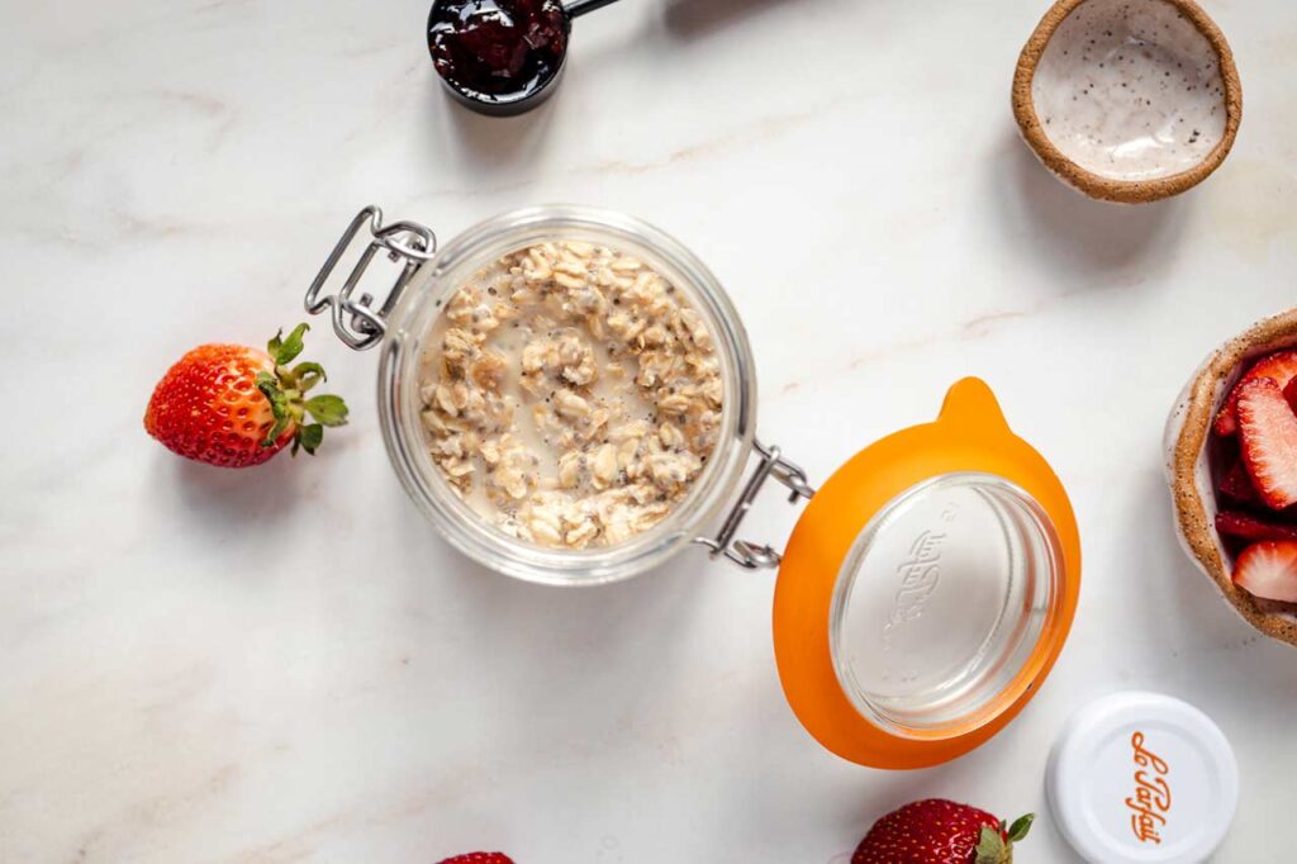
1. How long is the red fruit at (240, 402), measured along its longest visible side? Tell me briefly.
Approximately 2.2 in.
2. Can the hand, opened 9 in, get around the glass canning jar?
Yes
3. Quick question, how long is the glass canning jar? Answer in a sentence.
I make the glass canning jar about 9.0 in.
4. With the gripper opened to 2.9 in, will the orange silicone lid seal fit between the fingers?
No
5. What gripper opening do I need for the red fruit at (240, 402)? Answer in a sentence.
It measures about 1.3 in.
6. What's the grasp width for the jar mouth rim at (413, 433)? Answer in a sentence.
It's about 4.1 in across.
